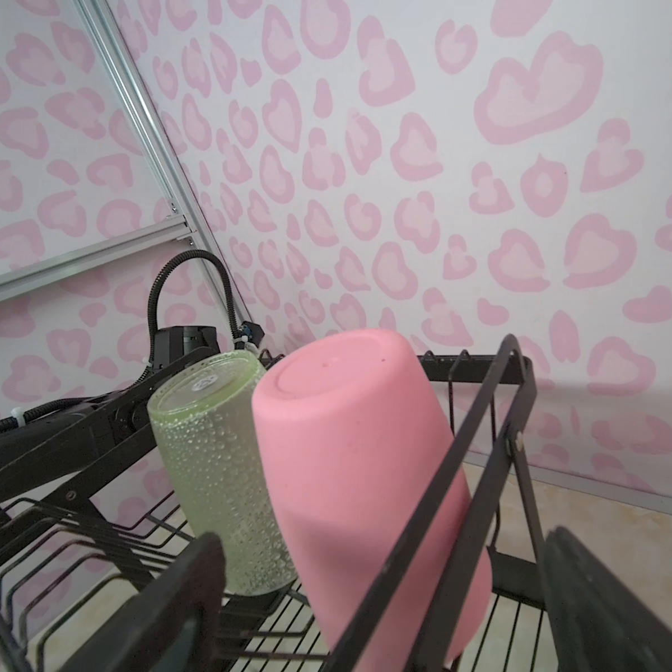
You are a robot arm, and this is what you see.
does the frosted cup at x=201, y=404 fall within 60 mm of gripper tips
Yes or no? No
